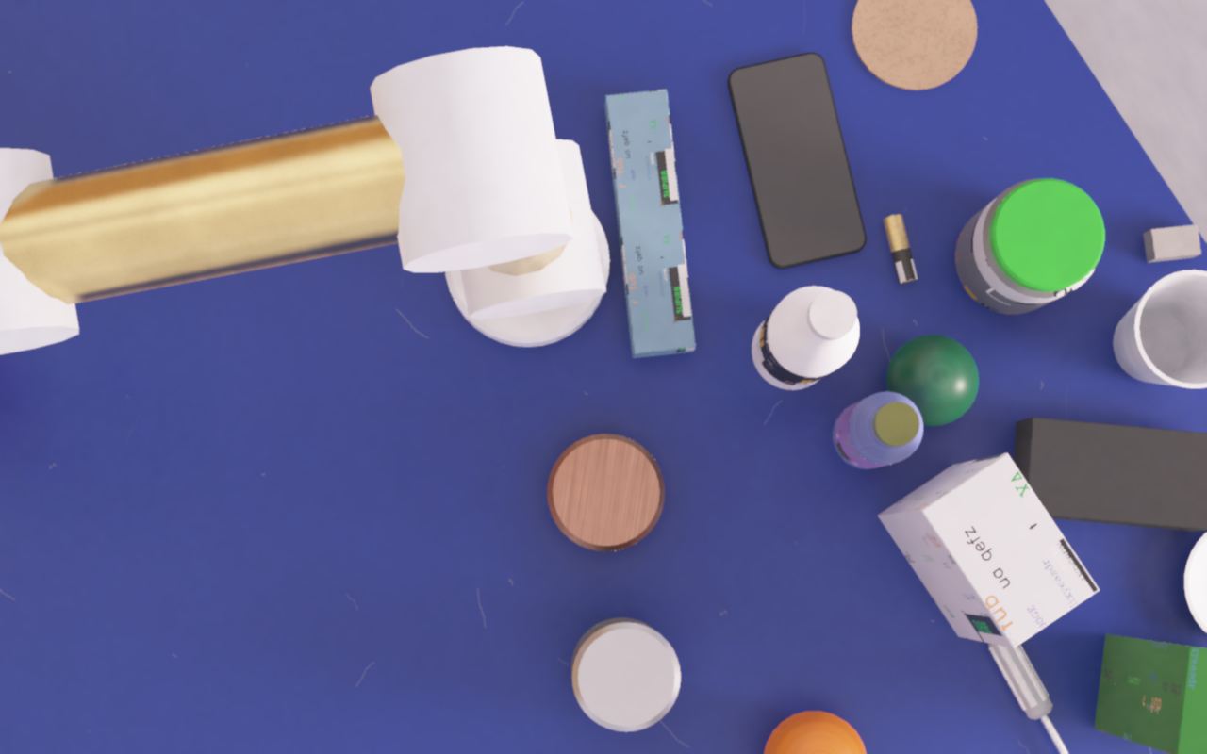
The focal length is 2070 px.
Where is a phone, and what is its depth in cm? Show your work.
Pixel: (796, 160)
Endpoints: (773, 60), (820, 260)
Size in the image = √((820 − 773)² + (260 − 60)²) = 205 px
Real size ≈ 15.5 cm
Distance from the camera = focal length × real size ÷ size in the image = 2070 × 15.5 ÷ 205 = 156.5 cm
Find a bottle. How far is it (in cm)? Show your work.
Pixel: (805, 337)
Endpoints: (776, 307), (836, 367)
Size in the image = √((836 − 776)² + (367 − 307)²) = 85 px
Real size ≈ 5.8 cm
Distance from the camera = focal length × real size ÷ size in the image = 2070 × 5.8 ÷ 85 = 141.2 cm
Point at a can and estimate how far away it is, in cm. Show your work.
Pixel: (624, 674)
Endpoints: (584, 634), (664, 714)
Size in the image = √((664 − 584)² + (714 − 634)²) = 113 px
Real size ≈ 7.7 cm
Distance from the camera = focal length × real size ÷ size in the image = 2070 × 7.7 ÷ 113 = 141.1 cm
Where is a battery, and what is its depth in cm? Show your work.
Pixel: (900, 249)
Endpoints: (892, 215), (908, 282)
Size in the image = √((908 − 892)² + (282 − 215)²) = 69 px
Real size ≈ 5.1 cm
Distance from the camera = focal length × real size ÷ size in the image = 2070 × 5.1 ÷ 69 = 153.0 cm
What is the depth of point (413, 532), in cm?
152.2
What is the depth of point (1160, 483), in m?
1.483
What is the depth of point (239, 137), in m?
1.544
